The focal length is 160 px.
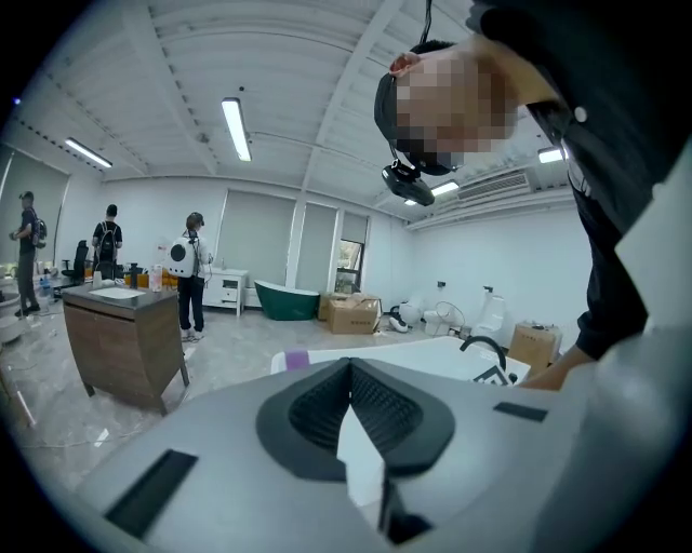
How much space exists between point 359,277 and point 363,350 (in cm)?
337.4

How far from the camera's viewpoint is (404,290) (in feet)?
14.93

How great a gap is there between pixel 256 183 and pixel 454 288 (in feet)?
16.57

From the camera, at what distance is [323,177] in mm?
2991

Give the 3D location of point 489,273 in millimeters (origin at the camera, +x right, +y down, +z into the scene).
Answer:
(2769, -83, 2593)

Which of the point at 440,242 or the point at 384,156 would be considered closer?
the point at 384,156

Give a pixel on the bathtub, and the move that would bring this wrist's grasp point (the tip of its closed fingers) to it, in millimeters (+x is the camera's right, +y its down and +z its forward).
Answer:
(433, 351), offset (600, 469, 912)

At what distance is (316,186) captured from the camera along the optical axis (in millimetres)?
3212

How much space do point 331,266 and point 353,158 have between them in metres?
2.35

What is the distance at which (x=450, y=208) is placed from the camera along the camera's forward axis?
3.04 m

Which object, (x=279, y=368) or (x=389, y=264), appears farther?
(x=389, y=264)

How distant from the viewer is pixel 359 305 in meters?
2.65

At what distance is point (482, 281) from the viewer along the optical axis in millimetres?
2713

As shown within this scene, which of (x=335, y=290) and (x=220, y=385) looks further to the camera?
(x=335, y=290)

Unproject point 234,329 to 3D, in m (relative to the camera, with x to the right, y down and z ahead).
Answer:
(-1.675, 0.773, 2.081)

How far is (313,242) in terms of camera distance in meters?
3.67

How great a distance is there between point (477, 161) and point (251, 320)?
444.5cm

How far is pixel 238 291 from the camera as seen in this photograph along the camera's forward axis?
2613 mm
